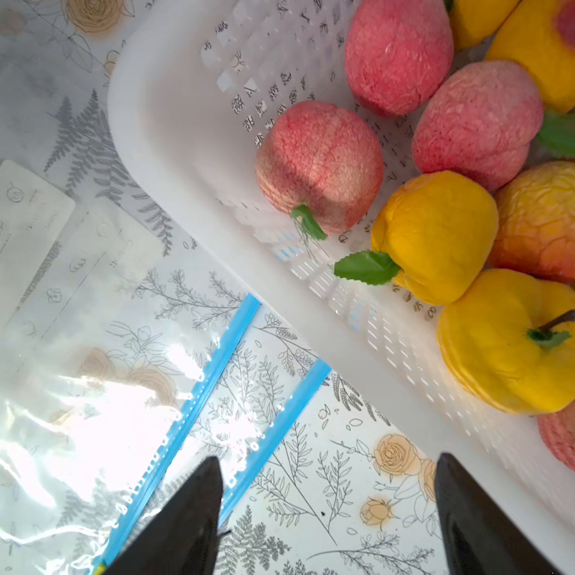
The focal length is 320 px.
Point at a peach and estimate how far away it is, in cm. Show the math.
Position in the image: (439, 233)
Opposite edges: (403, 278), (474, 181)
Span in pixels = sqrt((474 - 403)^2 + (278 - 181)^2) = 120 px
True span ≈ 5.6 cm
Depth = focal length * true span / span in pixels = 320 * 5.6 / 120 = 14.9 cm
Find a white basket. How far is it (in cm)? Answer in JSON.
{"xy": [208, 199], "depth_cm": 12.2}
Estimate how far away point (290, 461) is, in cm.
22.4
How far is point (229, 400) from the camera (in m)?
0.22
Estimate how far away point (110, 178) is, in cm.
22.3
